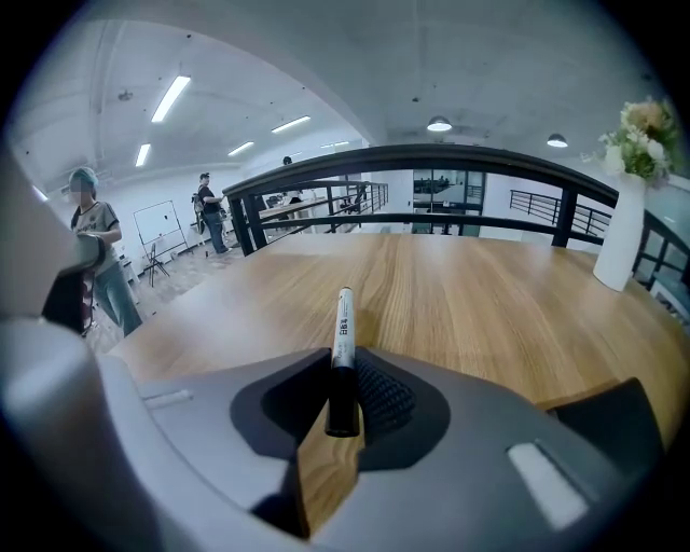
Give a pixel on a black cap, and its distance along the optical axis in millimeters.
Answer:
(342, 403), 84 millimeters

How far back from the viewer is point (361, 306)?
19.8cm

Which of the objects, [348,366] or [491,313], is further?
[491,313]

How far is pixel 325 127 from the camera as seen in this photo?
3607 mm

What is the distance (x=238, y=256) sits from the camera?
3108 millimetres

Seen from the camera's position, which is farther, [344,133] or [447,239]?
[344,133]

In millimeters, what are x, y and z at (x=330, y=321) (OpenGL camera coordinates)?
(-17, -60, -181)

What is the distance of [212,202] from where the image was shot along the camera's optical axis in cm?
284.0

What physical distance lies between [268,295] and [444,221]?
57.5 centimetres

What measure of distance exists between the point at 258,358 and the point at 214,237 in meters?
4.323

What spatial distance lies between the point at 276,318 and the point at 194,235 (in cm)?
559.2

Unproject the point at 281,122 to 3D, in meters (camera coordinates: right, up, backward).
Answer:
(-1.609, 3.750, -3.149)

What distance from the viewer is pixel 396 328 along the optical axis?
161 millimetres

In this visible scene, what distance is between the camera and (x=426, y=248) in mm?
339

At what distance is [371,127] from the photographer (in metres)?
2.944

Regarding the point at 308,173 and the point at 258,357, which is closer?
the point at 258,357

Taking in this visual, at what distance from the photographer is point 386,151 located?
1.446 feet

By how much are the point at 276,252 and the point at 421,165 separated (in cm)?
51.2
